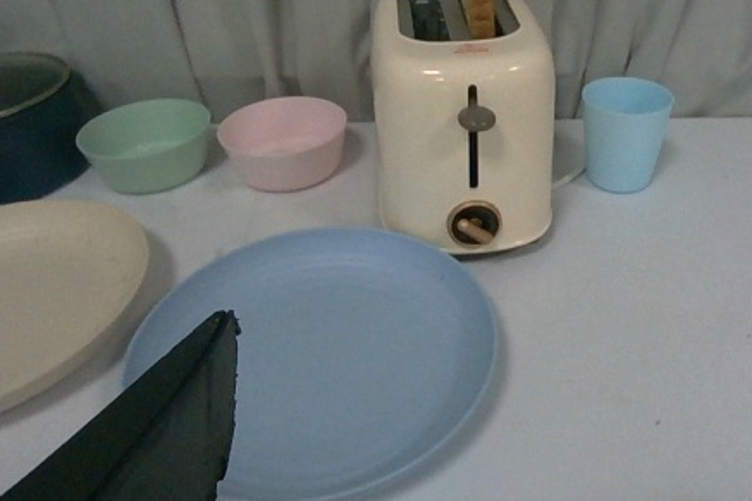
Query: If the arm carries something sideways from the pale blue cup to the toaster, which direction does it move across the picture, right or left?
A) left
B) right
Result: A) left
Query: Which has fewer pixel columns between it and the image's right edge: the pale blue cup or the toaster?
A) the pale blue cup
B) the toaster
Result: A) the pale blue cup
